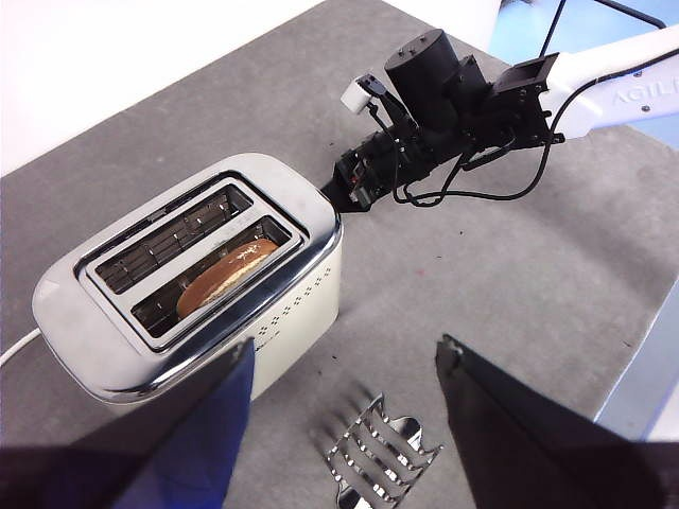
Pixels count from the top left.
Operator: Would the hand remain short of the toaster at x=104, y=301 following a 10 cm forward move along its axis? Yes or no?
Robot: yes
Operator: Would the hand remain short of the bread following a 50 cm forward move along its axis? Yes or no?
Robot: no
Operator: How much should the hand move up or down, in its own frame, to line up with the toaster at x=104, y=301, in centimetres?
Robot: down by 9.6 cm
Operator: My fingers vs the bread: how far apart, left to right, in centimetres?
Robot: left by 11.2 cm
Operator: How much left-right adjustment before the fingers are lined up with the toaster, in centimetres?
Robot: left by 19.1 cm
